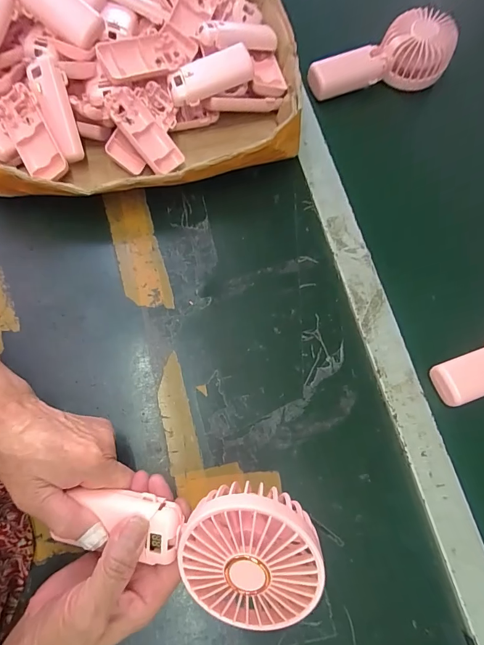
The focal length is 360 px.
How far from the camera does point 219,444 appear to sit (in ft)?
1.119

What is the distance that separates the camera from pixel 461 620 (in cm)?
31.4

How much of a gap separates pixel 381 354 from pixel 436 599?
23.3 centimetres

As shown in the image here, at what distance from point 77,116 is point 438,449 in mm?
514

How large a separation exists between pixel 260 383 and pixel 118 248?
22.0cm

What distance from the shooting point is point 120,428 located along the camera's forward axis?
1.089 ft

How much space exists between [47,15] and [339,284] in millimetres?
442

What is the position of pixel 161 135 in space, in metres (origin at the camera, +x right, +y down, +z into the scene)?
(-0.095, -0.205, 0.439)

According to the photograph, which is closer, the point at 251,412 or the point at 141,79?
the point at 251,412

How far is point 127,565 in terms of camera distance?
0.630ft

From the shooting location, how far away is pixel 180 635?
27.1 cm

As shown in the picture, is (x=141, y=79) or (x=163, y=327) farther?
(x=141, y=79)

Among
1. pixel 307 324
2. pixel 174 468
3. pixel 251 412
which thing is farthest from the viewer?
pixel 307 324

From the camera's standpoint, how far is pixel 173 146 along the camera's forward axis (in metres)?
0.444

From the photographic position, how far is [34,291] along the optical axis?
37.2cm

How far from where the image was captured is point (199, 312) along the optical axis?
0.394 metres

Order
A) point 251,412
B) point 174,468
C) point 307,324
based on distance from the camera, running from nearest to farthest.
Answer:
point 174,468
point 251,412
point 307,324

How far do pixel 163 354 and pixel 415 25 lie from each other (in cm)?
52.7

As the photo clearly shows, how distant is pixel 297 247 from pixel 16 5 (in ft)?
1.346

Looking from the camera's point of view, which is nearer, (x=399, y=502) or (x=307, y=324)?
(x=399, y=502)

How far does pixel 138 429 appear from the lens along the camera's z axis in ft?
1.097

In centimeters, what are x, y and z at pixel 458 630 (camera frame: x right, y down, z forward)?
(19.2, 27.8, 31.2)

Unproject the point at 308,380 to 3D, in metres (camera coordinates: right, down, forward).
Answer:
(0.066, 0.064, 0.383)
